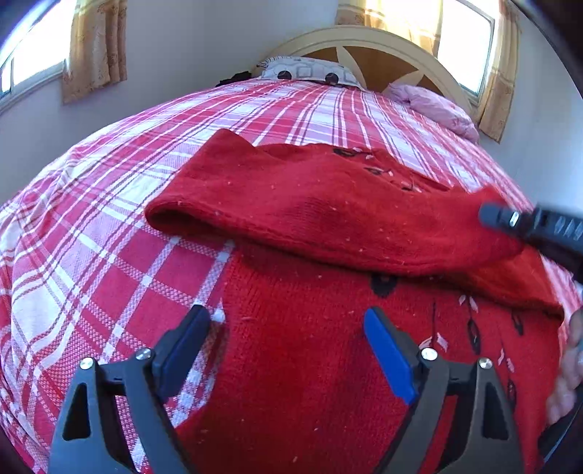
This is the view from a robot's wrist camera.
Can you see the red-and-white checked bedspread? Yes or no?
yes
